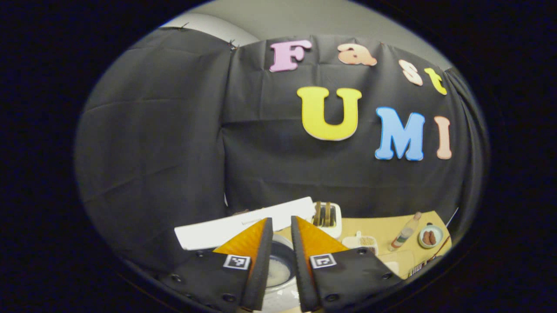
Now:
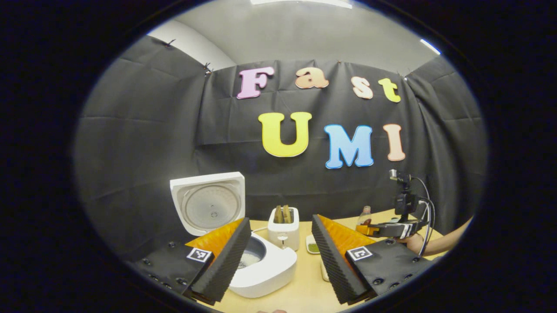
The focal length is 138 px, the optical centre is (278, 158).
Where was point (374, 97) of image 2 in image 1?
[424, 84]
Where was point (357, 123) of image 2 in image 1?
[410, 110]
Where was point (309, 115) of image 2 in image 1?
[358, 93]
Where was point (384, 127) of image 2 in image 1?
[435, 118]
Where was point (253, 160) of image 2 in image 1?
[289, 141]
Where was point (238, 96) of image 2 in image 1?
[271, 69]
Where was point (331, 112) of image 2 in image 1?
[382, 94]
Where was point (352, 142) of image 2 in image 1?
[405, 131]
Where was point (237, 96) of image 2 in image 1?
[270, 69]
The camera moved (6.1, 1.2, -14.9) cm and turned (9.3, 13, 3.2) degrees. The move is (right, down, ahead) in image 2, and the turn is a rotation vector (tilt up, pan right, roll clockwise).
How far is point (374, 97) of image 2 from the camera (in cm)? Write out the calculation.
In image 1: (424, 84)
Lens distortion: too large to triangulate
Depth ≈ 79.3 cm
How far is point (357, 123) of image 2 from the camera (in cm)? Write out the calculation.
In image 1: (410, 110)
Lens distortion: too large to triangulate
Depth ≈ 83.1 cm
